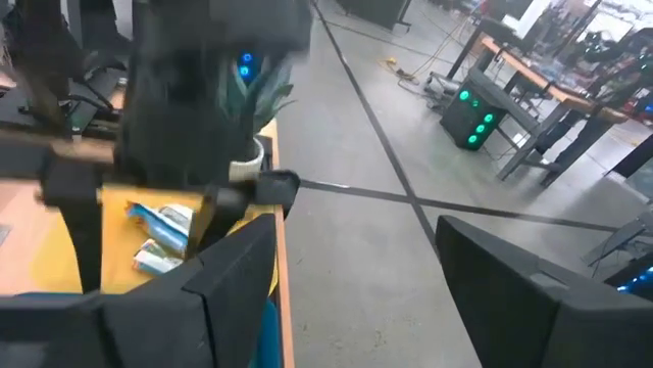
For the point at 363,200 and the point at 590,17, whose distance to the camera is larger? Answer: the point at 590,17
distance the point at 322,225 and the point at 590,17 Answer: 3.46 metres
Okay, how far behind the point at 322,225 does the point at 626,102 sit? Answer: 1.12 metres
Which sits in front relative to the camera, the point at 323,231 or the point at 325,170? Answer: the point at 323,231
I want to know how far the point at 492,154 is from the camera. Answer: 3.32 metres
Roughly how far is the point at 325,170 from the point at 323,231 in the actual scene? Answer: 0.54 metres
